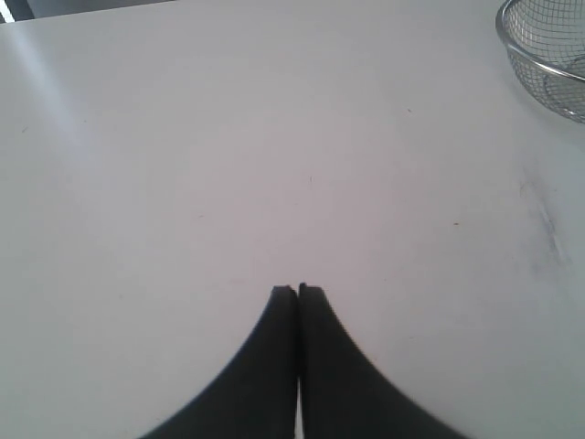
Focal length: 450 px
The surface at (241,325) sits 253 mm from the camera.
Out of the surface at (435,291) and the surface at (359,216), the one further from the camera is the surface at (359,216).
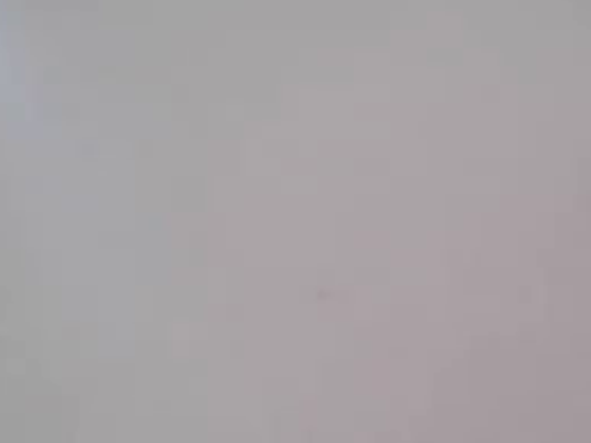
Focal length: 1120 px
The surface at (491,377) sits 283 mm from the camera.
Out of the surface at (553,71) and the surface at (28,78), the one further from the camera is the surface at (28,78).
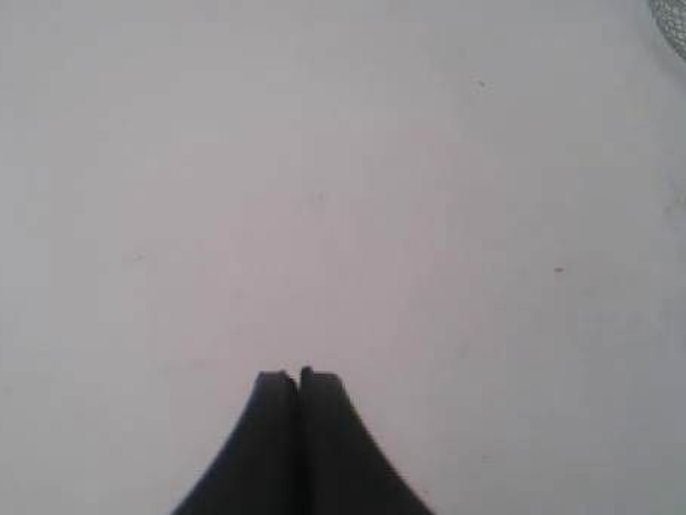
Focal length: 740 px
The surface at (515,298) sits 291 mm from the camera.
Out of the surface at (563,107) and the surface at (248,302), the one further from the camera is the surface at (563,107).
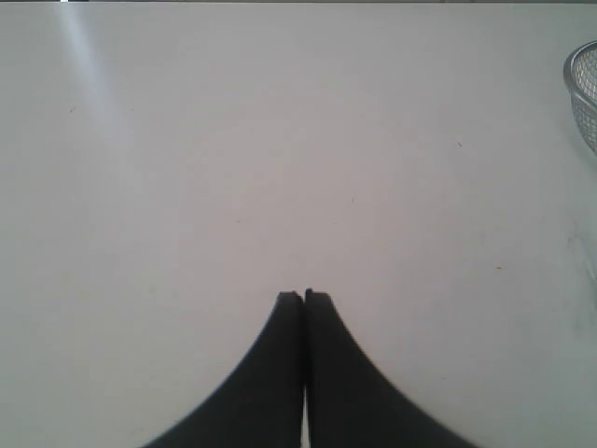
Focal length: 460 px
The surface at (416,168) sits 369 mm from the camera.
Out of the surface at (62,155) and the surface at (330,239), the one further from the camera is the surface at (62,155).
